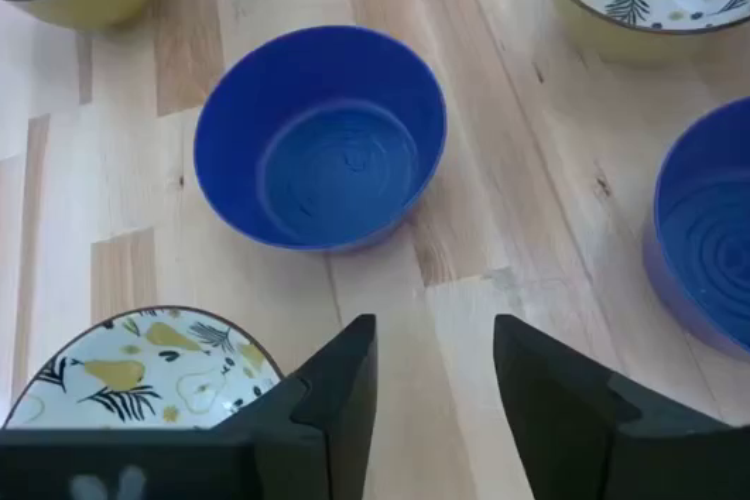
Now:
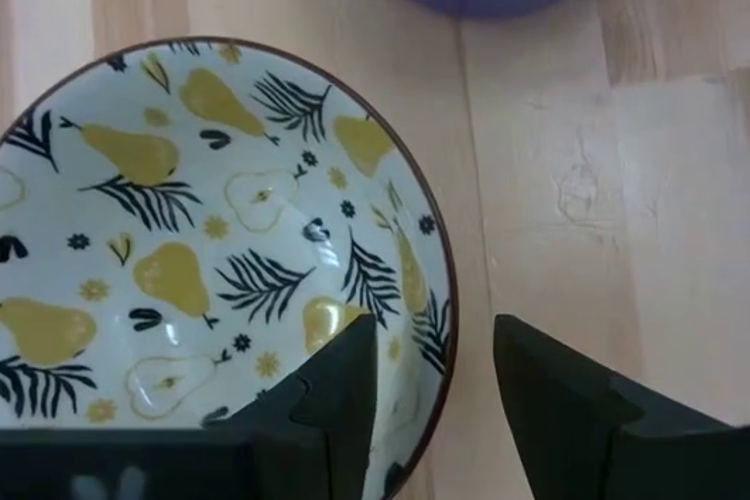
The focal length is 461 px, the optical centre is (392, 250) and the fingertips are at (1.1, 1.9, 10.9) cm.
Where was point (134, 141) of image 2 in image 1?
[116, 366]
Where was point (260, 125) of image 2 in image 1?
[197, 345]
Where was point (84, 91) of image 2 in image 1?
[87, 342]
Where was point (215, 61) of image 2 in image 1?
[166, 318]
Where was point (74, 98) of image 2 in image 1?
[81, 347]
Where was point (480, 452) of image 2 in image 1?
out of view
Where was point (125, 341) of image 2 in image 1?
out of view
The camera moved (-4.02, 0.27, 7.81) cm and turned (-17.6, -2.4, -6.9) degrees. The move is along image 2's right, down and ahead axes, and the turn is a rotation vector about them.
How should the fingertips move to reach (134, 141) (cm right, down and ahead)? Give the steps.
Same point in image 1: (116, 366)
Lens distortion: small
Corrected for the turn = (116, 366) rotated by (17.6, 2.4, 6.9) degrees = (143, 190)
Parallax in y = 190 - 141 = 49 px
Pixels from centre = 190 - 250 = -60 px
Depth = (focal length * move down - pixels from centre * move ahead) / parallax = (461 * 0.27 - (-60) * 7.81) / 49 = (124.47 - (-468.6)) / 49 = 593.07 / 49 = 12.1 cm
Right of the camera = (x - centre x) * depth / focal length = (134 - 392) * 12.1 / 461 = -6.8 cm
Down from the camera = (y - centre y) * depth / focal length = (141 - 250) * 12.1 / 461 = -2.9 cm
Offset = (right, down, depth) - fingertips = (-6.8, -2.9, 12.1) - (1.1, 1.9, 10.9) = (-7.9, -4.8, 1.2) cm
Between the fingers? no
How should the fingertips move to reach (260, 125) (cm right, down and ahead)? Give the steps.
Same point in image 1: (197, 345)
Lens distortion: small
Corrected for the turn = (197, 345) rotated by (17.6, 2.4, 6.9) degrees = (220, 179)
Parallax in y = 179 - 125 = 54 px
Pixels from centre = 179 - 250 = -71 px
Depth = (focal length * move down - pixels from centre * move ahead) / parallax = (461 * 0.27 - (-71) * 7.81) / 54 = (124.47 - (-554.51)) / 54 = 678.98 / 54 = 12.6 cm
Right of the camera = (x - centre x) * depth / focal length = (260 - 392) * 12.6 / 461 = -3.6 cm
Down from the camera = (y - centre y) * depth / focal length = (125 - 250) * 12.6 / 461 = -3.4 cm
Offset = (right, down, depth) - fingertips = (-3.6, -3.4, 12.6) - (1.1, 1.9, 10.9) = (-4.7, -5.3, 1.7) cm
Between the fingers? no
